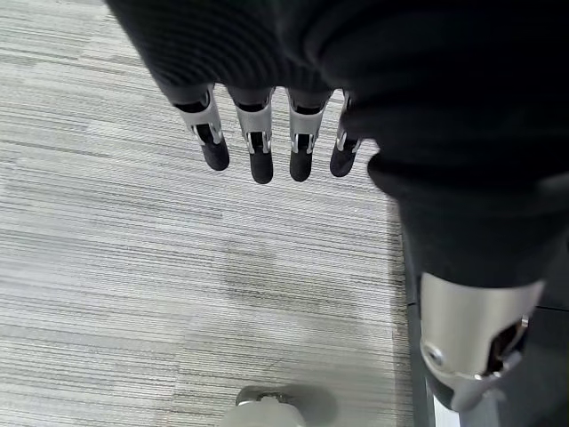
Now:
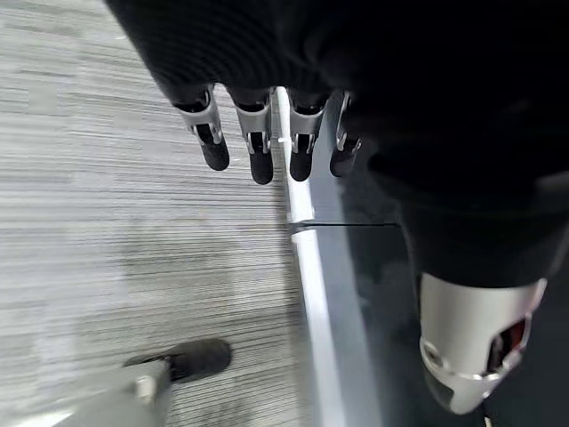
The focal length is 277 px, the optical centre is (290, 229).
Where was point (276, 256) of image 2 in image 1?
[387, 314]
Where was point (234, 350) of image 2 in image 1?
[341, 406]
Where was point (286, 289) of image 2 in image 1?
[397, 353]
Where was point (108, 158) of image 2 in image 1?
[251, 202]
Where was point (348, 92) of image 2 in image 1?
on the gripper
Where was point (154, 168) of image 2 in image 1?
[285, 214]
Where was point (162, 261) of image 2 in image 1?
[282, 299]
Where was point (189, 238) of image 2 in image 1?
[307, 281]
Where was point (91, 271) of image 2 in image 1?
[225, 298]
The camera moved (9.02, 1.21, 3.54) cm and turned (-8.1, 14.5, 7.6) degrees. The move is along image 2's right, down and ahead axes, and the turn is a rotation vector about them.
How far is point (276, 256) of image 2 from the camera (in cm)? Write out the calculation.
Same point in image 1: (387, 314)
Lens distortion: small
Without the rotation = (387, 314) rotated by (8.1, -14.5, -7.6) degrees = (319, 261)
Parallax in x = 319 - 276 = 43 px
Pixels from centre = 319 - 290 = 29 px
Depth = (focal length * move right - pixels from centre * move ahead) / parallax = (277 * 9.02 - 29 * 3.54) / 43 = (2498.54 - 102.66) / 43 = 2395.88 / 43 = 55.7 cm
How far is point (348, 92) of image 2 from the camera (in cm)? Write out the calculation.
Same point in image 1: it moves with the camera, so can't triangulate
Depth by eye ~ 6.2 cm
